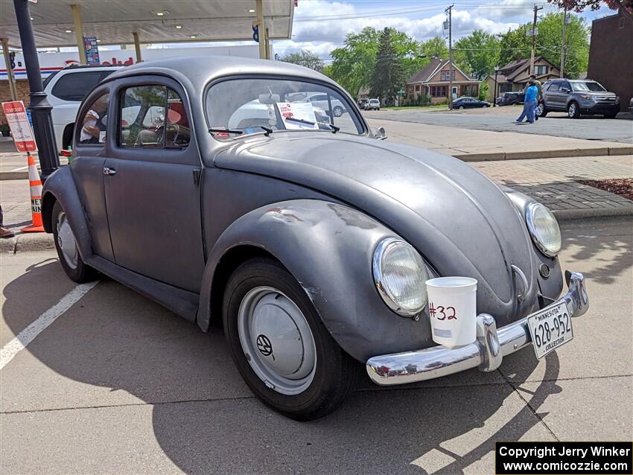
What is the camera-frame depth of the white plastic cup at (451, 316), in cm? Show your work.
Opposite edges: (451, 276), (451, 348)
True size across the view ≈ 27.8 cm
Size in pixels = 348 − 276 = 72 px
Focal length ≈ 510 px
Distance from the camera = focal length × true size ÷ size in pixels = 510 × 27.8 ÷ 72 = 196.9 cm
